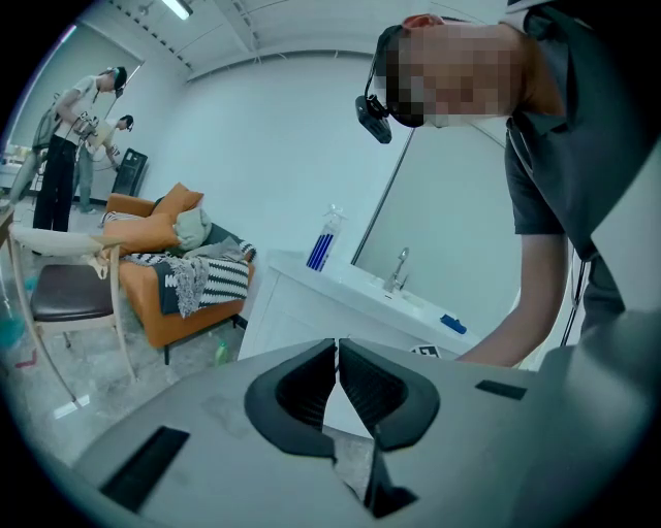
1. Seen from the camera, which is farther off, the spot at 446,317 or the spot at 241,164?
the spot at 241,164
2. Tell me the distance between the spot at 241,164 and the spot at 339,246.
1.044 metres
3. How far is the spot at 229,172 from me, looking through this camera?
1.034 metres
